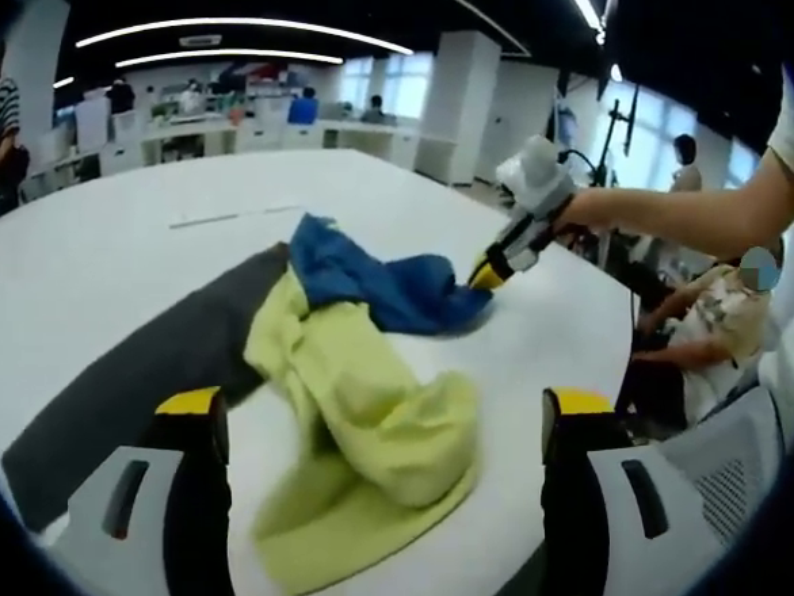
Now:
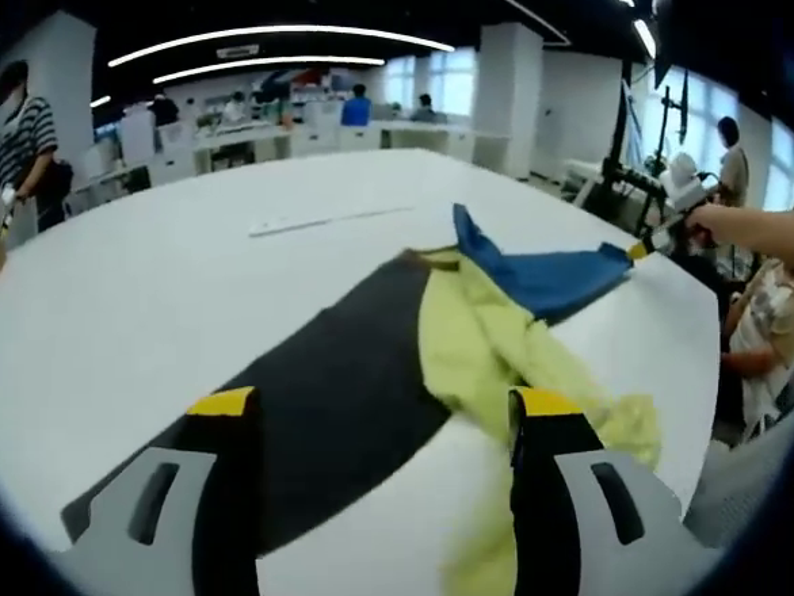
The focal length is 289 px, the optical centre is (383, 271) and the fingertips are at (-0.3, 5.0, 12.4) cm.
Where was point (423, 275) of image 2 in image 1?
[281, 265]
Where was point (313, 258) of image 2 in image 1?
[214, 247]
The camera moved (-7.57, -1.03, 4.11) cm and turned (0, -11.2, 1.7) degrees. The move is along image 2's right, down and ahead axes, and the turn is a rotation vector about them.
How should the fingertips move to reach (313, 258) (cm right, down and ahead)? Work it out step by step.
Same point in image 1: (214, 247)
Lens distortion: too large to triangulate
Depth ≈ 34.3 cm
Right of the camera ≈ -8.5 cm
Down from the camera ≈ -1.7 cm
From the fingertips = (right, down, depth) - fingertips = (-8.5, -1.7, 34.3) - (-0.3, 5.0, 12.4) = (-8.2, -6.7, 21.9) cm
Between the fingers? no
